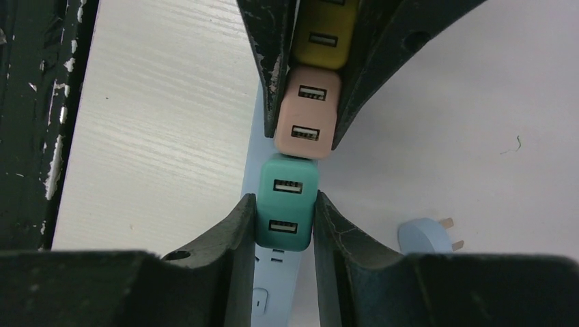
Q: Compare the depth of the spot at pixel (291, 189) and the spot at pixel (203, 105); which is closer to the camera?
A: the spot at pixel (291, 189)
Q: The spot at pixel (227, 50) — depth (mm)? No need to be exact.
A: about 197 mm
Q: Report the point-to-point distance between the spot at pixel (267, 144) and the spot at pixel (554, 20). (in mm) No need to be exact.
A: about 217 mm
